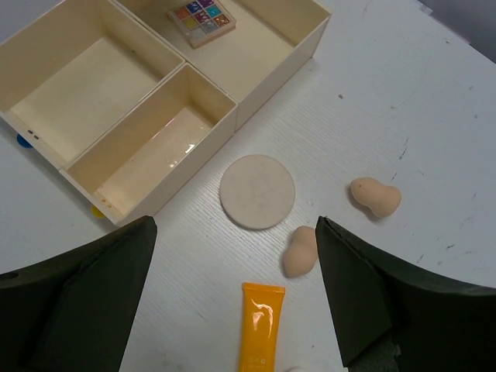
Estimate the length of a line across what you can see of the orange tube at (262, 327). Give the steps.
True size ≈ 3.6 cm
Edge pixels: (242, 327), (277, 328)
Size in pixels = √((277 − 242)² + (328 − 327)²) = 35 px
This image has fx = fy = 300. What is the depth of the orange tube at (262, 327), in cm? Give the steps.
Distance = focal length × true size / size in pixels = 300 × 3.6 / 35 = 30.9 cm
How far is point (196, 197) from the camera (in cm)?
35.4
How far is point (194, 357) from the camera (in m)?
0.31
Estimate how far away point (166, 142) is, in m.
0.37
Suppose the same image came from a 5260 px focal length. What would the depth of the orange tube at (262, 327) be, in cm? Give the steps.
Distance = focal length × true size / size in pixels = 5260 × 3.6 / 35 = 541.0 cm
